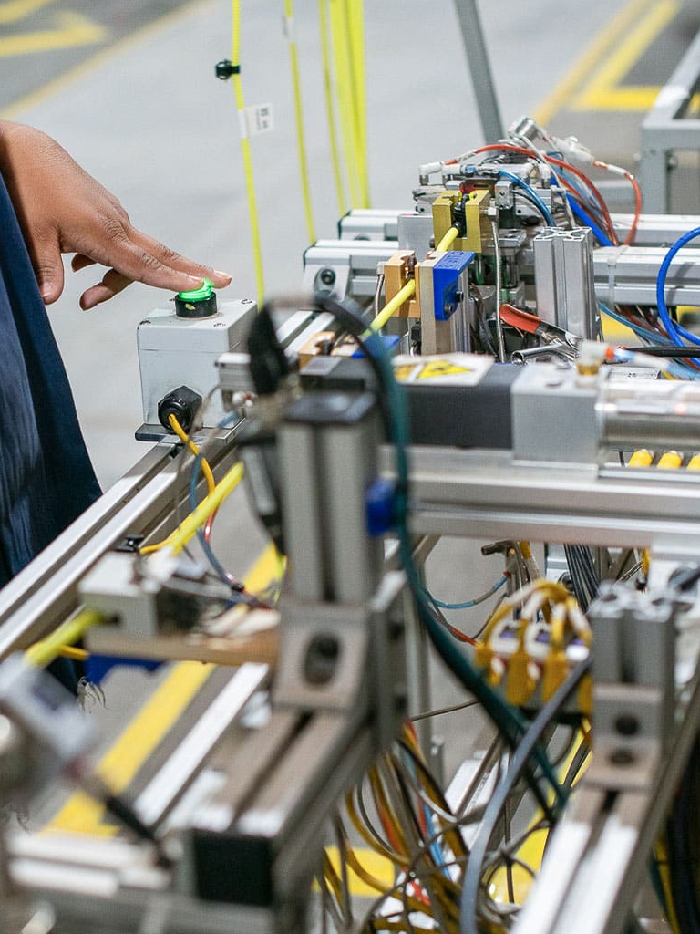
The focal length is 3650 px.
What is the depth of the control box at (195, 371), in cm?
269.7
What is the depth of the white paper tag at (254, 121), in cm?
329.5
